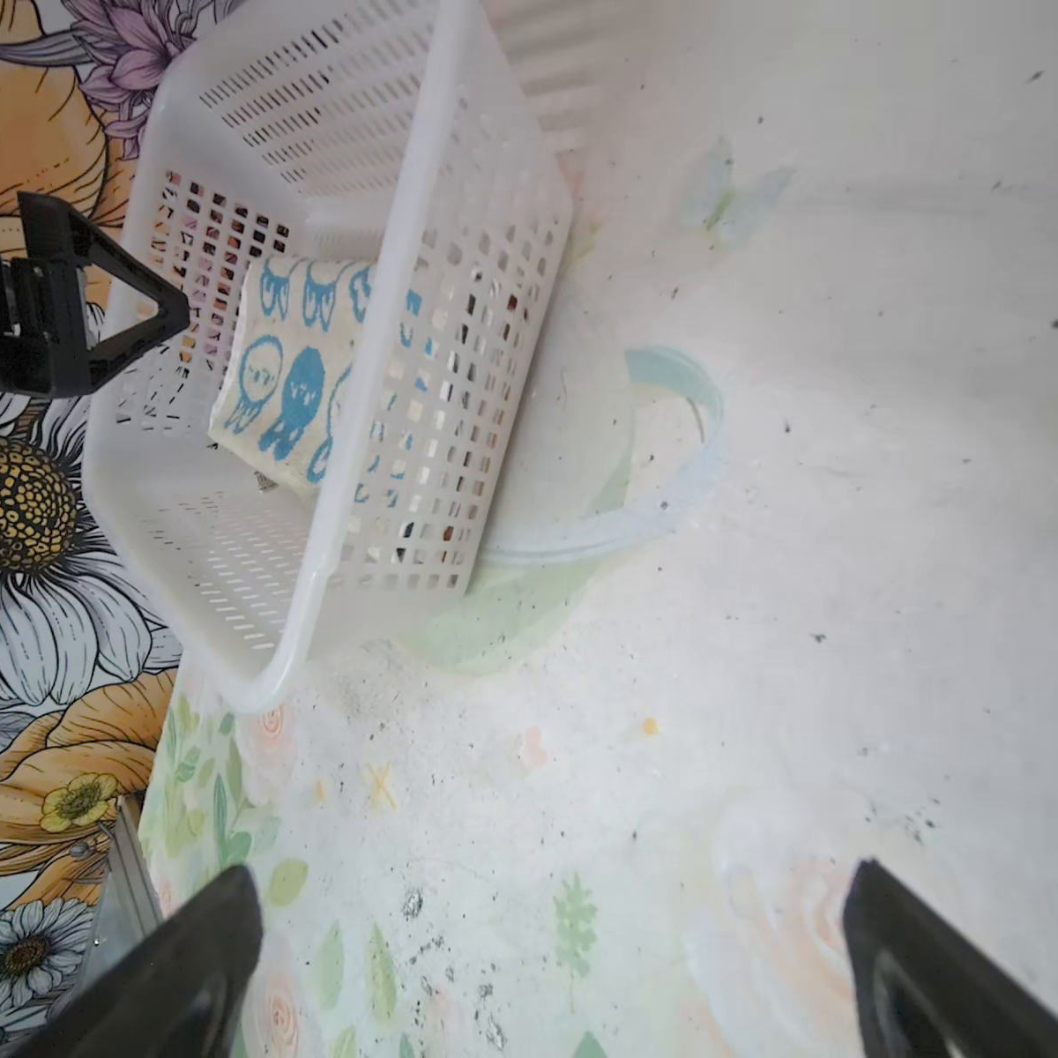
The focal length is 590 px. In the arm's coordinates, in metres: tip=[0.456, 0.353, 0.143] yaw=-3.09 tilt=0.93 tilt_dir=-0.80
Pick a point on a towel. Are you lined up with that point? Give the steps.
Towel: pixel (305, 299)
Spot straight below the gripper: (804, 785)
Gap right in the picture ≈ -0.256 m
Gap up in the picture ≈ 0.242 m
Picture right, in the arm's axes = (cos(yaw), sin(yaw)) = (cos(-3.09), sin(-3.09)) = (-0.999, -0.052)
Picture up, in the arm's axes = (-sin(yaw), cos(yaw)) = (0.052, -0.999)
Move = gap right · picture right + gap up · picture up = -0.256 · (-0.999, -0.052) + 0.242 · (0.052, -0.999) = (0.268, -0.228) m
Goal = tip + move = (0.456, 0.353) + (0.268, -0.228) = (0.724, 0.125) m
Length of the move = √(0.268² + (-0.228)²) = 0.352 m
Lined up (within 0.02 m)? 0.352 ≥ 0.02, so no
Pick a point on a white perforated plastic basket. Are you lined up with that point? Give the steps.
White perforated plastic basket: pixel (340, 134)
Spot straight below the gripper: (804, 785)
Gap right in the picture ≈ -0.206 m
Gap up in the picture ≈ 0.310 m
Picture right, in the arm's axes = (cos(yaw), sin(yaw)) = (cos(-3.09), sin(-3.09)) = (-0.999, -0.052)
Picture up, in the arm's axes = (-sin(yaw), cos(yaw)) = (0.052, -0.999)
Move = gap right · picture right + gap up · picture up = -0.206 · (-0.999, -0.052) + 0.310 · (0.052, -0.999) = (0.222, -0.299) m
Goal = tip + move = (0.456, 0.353) + (0.222, -0.299) = (0.678, 0.054) m
Length of the move = √(0.222² + (-0.299)²) = 0.372 m
Lined up (within 0.02 m)? 0.372 ≥ 0.02, so no
